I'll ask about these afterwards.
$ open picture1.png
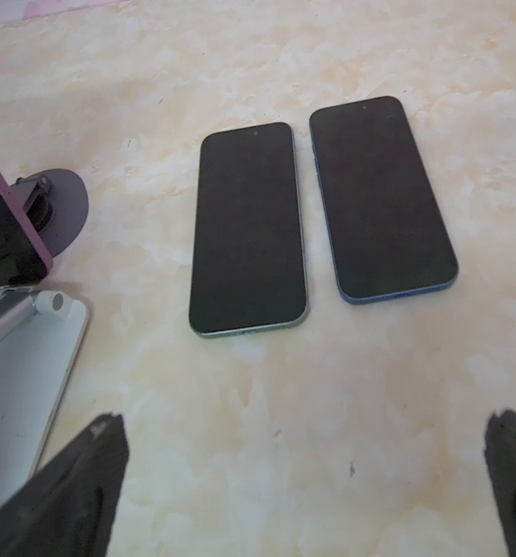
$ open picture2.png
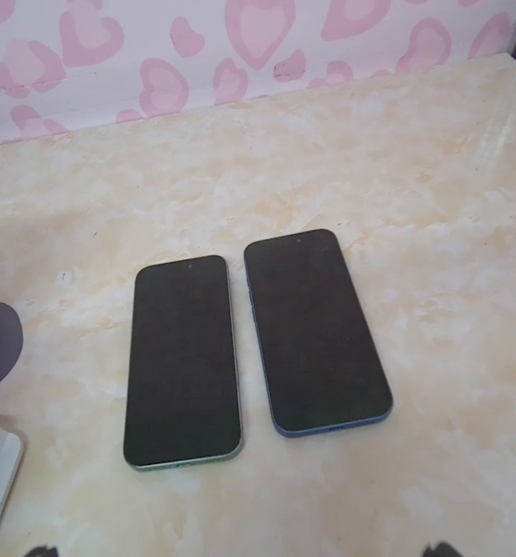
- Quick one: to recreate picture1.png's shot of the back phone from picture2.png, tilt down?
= yes
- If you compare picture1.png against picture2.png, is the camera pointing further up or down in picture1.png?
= down
